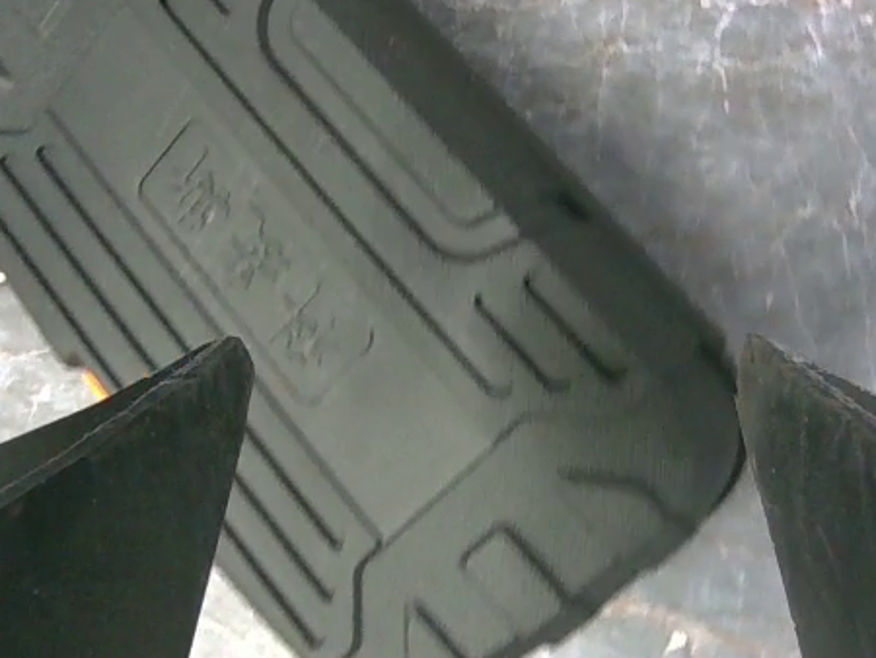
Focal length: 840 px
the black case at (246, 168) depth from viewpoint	21.9 cm
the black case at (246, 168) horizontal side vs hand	left
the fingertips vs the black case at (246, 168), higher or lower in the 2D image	lower
